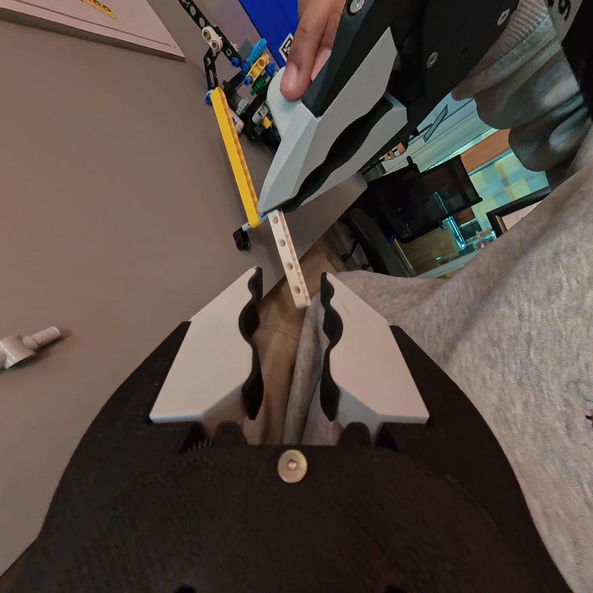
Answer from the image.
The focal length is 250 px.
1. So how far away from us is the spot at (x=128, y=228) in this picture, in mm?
127 millimetres.
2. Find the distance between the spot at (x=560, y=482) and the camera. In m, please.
0.111 metres.
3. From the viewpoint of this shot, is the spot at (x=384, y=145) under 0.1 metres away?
No.
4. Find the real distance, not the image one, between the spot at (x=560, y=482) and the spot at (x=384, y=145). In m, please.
0.198 metres.
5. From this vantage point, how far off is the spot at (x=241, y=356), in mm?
80 millimetres.
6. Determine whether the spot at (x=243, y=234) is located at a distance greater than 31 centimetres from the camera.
No.
